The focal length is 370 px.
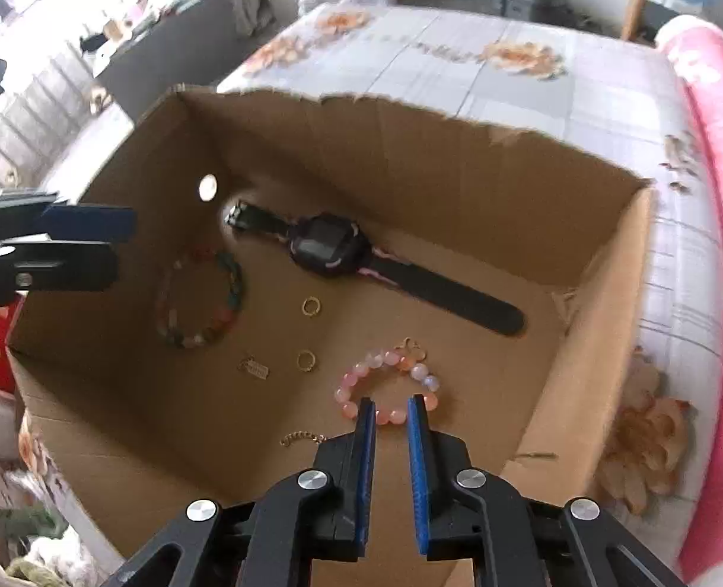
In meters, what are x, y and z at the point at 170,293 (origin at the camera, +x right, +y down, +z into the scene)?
(-0.155, -0.003, 0.268)

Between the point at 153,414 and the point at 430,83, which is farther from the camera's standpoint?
the point at 430,83

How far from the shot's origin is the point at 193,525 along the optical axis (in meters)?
0.059

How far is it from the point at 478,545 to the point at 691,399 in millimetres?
204

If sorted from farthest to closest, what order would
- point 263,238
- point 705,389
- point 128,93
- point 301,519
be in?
point 128,93 > point 263,238 > point 705,389 > point 301,519

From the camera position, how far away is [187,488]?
177 mm

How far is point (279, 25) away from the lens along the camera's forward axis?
134.6 centimetres

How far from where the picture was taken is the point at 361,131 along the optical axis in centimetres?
18.4

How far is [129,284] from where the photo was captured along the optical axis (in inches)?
9.33

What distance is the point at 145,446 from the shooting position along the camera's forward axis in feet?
0.636

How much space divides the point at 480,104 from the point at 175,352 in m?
0.338

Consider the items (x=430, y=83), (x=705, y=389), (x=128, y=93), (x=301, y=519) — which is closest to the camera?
(x=301, y=519)

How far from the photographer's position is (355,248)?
0.232m

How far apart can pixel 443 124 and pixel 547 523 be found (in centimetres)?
16.1

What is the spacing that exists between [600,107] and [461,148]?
0.252 metres

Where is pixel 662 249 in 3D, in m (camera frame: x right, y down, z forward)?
(0.216, -0.038, 0.198)

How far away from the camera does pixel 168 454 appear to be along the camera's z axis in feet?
0.666

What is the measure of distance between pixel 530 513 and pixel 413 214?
0.189 metres

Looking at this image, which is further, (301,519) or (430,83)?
(430,83)

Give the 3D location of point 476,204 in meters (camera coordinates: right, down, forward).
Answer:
(0.062, -0.050, 0.189)

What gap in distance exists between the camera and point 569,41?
1.117ft

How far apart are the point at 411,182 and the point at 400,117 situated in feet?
0.146

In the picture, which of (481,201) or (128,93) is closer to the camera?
(481,201)
